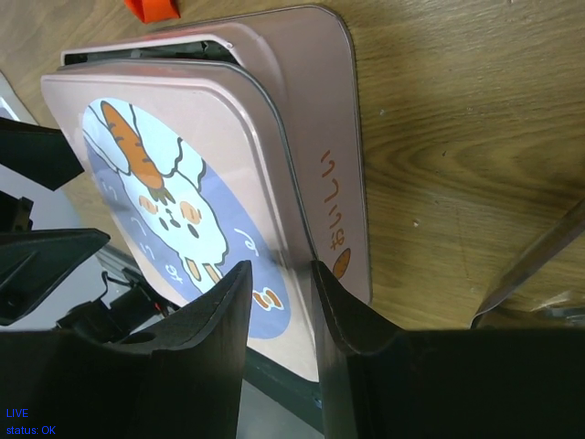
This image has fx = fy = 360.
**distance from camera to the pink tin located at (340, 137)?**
156 mm

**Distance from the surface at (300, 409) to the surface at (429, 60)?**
408 mm

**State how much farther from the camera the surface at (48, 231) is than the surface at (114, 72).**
48 mm

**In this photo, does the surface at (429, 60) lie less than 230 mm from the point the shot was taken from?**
yes

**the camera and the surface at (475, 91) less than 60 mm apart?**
no

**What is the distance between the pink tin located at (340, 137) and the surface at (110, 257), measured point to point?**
713 mm

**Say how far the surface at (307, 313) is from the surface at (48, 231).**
154 mm

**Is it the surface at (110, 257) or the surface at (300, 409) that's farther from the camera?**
the surface at (110, 257)

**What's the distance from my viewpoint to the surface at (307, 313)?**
165 mm

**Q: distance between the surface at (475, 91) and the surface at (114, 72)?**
145 mm

